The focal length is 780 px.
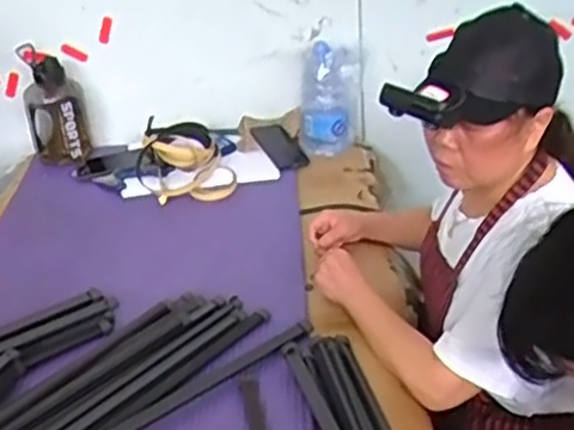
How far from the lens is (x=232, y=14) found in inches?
68.95

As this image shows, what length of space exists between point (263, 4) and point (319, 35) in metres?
0.146

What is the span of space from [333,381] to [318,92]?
2.741ft

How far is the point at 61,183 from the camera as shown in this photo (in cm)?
170.4

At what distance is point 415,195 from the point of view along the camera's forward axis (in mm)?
1999

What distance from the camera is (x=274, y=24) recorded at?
1.759 metres

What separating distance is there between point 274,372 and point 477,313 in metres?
0.294

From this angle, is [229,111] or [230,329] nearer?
[230,329]

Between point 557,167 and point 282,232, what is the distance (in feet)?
1.754

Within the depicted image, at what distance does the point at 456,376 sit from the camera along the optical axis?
1087 millimetres

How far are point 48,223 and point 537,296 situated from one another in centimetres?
107.3

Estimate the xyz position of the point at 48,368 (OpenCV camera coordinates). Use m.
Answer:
(-0.352, 0.227, 1.158)

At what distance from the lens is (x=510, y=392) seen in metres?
1.072

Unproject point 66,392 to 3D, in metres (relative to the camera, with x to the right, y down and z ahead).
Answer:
(-0.312, 0.251, 1.110)

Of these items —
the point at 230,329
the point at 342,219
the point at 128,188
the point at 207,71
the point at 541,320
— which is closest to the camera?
the point at 541,320

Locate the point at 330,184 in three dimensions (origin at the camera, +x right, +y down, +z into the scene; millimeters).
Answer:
(95, -66, 1696)

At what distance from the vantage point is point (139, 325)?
1222 mm

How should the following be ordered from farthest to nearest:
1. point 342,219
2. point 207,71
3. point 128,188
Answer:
point 207,71, point 128,188, point 342,219

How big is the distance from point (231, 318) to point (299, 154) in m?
0.648

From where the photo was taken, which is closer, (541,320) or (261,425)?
(541,320)

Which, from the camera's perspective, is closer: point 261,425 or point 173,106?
point 261,425

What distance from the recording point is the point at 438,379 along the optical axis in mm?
1097

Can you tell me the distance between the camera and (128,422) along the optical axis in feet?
3.453
